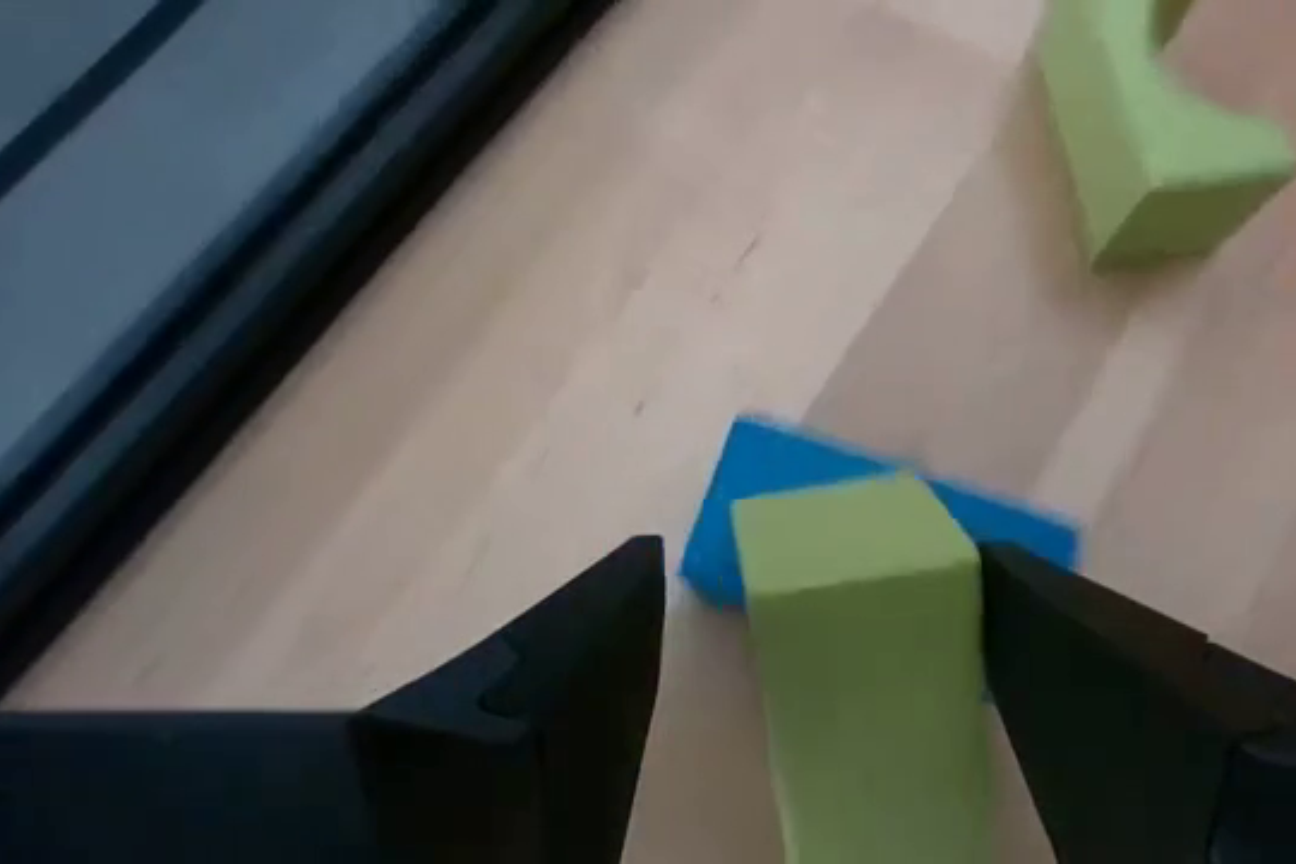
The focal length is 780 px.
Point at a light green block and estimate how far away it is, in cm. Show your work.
Location: (858, 555)
Endpoints: (765, 694), (981, 661)
Size in pixels = sqrt((981 - 765)^2 + (694 - 661)^2) = 219 px
Physical size: about 2.8 cm
Depth = focal length * physical size / size in pixels = 780 * 2.8 / 219 = 10.0 cm
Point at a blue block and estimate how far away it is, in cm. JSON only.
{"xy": [778, 459], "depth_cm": 12.9}
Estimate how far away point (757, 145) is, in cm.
18.2
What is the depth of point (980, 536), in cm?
12.4
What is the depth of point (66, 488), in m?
0.14
